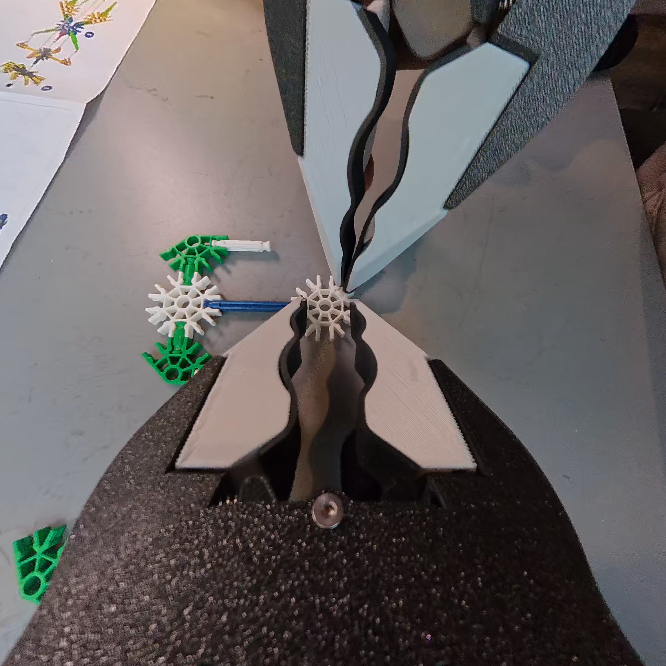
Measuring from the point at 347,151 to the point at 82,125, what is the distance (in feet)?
0.69

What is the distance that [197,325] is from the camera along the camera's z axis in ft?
0.49

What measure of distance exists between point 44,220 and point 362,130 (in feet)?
0.64

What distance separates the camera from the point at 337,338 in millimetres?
155

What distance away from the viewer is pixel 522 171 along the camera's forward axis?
197 millimetres

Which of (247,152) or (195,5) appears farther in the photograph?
(195,5)

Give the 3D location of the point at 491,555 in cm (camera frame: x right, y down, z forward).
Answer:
(2.6, 3.7, 4.6)

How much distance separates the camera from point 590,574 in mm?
48

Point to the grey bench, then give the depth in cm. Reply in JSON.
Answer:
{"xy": [504, 324], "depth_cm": 16.3}

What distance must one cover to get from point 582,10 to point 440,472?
4.34 inches

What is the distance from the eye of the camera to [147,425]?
7.2 centimetres

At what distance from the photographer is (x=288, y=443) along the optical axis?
7.0 centimetres

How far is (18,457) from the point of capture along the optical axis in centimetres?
13.0

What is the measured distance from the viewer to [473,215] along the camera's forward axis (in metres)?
0.18

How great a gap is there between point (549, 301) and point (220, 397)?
18.9 cm

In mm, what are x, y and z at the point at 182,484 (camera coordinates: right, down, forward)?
(-32, 32, 60)

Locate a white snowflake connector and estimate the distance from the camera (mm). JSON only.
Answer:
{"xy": [326, 312], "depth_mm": 154}

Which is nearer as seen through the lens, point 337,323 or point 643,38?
point 337,323

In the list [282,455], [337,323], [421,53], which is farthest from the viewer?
[337,323]
